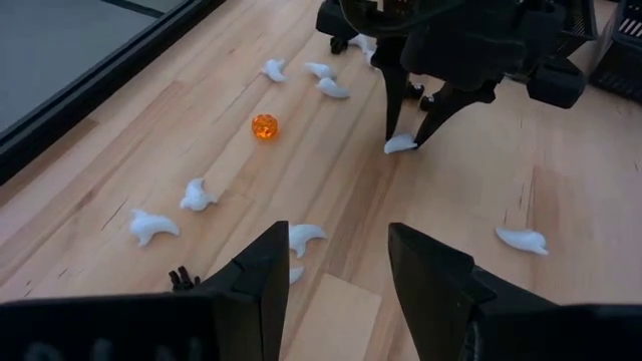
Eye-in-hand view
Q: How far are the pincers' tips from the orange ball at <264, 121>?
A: 19.8 centimeters
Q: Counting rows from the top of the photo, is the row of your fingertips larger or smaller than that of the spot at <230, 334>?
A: smaller
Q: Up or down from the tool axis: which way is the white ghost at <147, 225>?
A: down
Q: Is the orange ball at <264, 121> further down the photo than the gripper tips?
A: no
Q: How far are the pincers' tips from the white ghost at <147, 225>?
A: 17.8 centimeters
